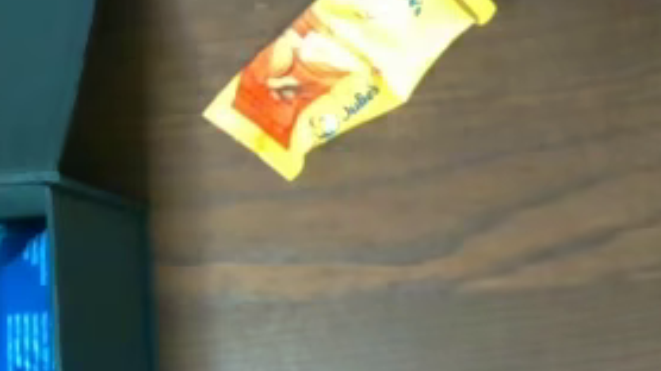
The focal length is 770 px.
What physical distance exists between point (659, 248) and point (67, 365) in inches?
9.56

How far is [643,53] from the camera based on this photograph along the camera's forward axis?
337 millimetres

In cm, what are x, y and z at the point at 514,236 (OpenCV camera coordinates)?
(8.2, 2.3, 33.6)

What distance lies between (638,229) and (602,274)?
2.6cm

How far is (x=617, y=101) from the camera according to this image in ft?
1.10

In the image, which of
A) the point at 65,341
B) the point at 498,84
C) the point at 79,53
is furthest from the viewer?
the point at 498,84

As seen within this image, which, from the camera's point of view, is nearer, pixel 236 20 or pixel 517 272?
pixel 517 272

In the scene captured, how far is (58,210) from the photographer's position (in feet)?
0.95

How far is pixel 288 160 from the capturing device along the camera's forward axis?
326 millimetres

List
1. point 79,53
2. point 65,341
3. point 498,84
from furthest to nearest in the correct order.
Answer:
1. point 498,84
2. point 79,53
3. point 65,341

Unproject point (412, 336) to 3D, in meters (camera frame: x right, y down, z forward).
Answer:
(0.037, 0.067, 0.337)

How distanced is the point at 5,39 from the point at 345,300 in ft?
0.55

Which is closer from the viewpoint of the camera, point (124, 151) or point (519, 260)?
point (519, 260)

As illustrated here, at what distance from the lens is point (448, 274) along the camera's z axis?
0.34 metres

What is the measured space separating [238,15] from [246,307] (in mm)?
132

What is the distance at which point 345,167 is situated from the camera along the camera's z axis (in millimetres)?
352

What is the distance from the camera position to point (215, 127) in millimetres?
363

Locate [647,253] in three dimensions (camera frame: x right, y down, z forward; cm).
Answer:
(14.1, 2.9, 32.5)

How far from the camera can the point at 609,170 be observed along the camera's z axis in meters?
0.33

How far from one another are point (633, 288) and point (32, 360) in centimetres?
25.0

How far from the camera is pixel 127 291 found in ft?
1.10

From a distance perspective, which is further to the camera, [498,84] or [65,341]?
[498,84]

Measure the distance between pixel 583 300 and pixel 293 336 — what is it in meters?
0.13
